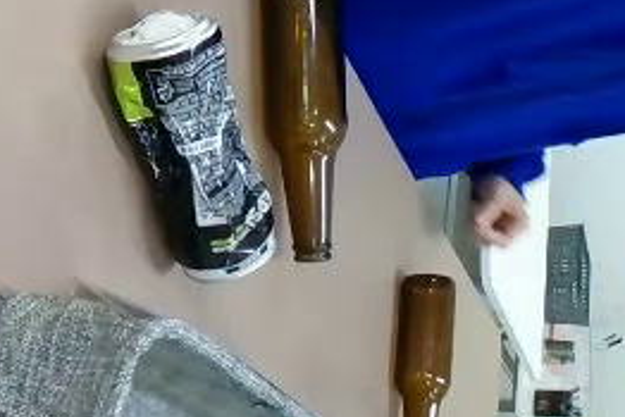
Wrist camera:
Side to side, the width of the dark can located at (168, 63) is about 5.3 centimeters.
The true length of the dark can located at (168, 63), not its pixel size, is 13.9 centimeters.
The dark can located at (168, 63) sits 38.0 centimeters from the camera.
